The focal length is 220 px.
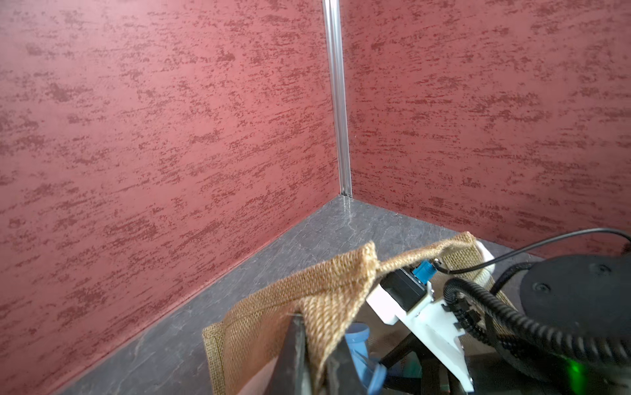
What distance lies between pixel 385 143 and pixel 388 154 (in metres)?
0.034

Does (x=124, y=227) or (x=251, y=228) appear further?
(x=251, y=228)

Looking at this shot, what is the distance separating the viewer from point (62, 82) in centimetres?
33.4

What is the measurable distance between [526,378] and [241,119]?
0.587m

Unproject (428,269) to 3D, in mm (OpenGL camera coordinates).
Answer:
(103, -60, -197)

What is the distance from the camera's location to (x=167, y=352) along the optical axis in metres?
0.428

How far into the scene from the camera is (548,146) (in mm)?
459

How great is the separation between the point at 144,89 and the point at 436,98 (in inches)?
25.44

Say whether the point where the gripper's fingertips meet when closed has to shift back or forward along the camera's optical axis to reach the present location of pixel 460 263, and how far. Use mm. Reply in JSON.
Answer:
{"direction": "forward", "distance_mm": 107}

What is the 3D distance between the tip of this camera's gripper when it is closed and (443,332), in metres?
0.159

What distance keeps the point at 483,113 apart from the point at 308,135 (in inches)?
18.02

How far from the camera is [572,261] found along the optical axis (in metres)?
0.130

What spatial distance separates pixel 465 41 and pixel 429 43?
0.076 m

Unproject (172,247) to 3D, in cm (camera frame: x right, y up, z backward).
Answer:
(-31.7, -10.7, -49.9)

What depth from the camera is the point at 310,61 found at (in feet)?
2.163

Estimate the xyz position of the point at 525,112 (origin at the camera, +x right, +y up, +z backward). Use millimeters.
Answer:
(445, 163, -463)

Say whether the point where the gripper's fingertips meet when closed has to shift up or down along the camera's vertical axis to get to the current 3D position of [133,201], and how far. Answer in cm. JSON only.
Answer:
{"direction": "up", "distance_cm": 4.2}

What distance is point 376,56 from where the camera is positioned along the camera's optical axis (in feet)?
2.077

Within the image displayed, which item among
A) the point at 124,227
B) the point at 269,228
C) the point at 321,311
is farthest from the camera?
the point at 269,228

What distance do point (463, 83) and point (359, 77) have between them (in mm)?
288

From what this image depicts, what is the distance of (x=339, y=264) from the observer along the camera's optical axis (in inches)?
3.37

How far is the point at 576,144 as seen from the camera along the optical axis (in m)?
0.431

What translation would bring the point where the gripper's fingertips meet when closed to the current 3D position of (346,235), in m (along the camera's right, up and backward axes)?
(0.097, -0.056, -0.553)

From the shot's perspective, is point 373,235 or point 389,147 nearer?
point 373,235

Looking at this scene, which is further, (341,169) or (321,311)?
(341,169)

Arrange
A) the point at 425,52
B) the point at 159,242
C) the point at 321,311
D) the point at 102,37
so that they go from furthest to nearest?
the point at 425,52, the point at 159,242, the point at 102,37, the point at 321,311

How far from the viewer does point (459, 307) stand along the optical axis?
0.186 metres
